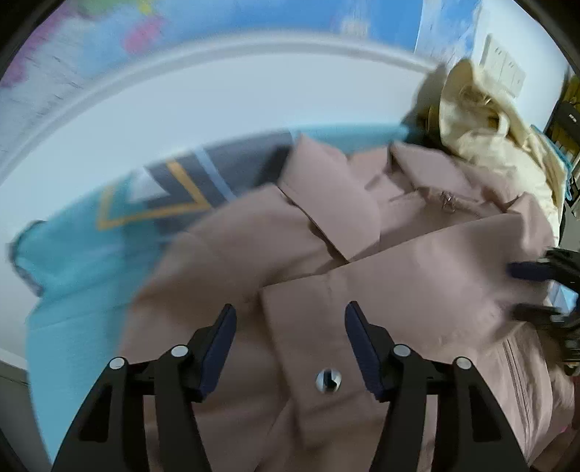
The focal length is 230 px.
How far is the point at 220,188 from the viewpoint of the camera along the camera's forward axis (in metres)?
0.228

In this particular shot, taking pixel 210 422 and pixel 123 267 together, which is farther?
pixel 123 267

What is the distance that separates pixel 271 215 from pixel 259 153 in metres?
0.097

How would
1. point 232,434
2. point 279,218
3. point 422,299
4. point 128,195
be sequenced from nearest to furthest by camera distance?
1. point 232,434
2. point 422,299
3. point 279,218
4. point 128,195

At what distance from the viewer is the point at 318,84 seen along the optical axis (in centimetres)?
19.5

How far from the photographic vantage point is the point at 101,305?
150mm

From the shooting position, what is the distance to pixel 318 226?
0.159 metres

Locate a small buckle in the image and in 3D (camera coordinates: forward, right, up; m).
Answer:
(448,202), at (0.190, 0.164, 0.038)

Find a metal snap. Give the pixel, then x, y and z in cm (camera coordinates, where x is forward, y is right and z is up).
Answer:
(328, 381), at (10.4, 2.1, -7.9)

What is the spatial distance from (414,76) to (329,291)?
0.289 metres

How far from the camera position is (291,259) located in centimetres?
15.0

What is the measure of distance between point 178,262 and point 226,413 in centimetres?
9.6

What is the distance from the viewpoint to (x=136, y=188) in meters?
0.192

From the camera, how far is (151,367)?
0.066m

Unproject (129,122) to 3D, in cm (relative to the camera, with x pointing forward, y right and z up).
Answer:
(15.0, -14.9, 10.9)

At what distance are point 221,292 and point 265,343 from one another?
4.0 centimetres

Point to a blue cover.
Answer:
[76, 284]

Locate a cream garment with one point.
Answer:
[483,137]

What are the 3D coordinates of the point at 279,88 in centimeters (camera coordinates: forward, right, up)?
(18.8, -1.0, 14.6)

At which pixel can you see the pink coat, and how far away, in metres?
(416, 262), 0.138 metres

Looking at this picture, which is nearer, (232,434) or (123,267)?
(232,434)

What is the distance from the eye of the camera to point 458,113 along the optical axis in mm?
195
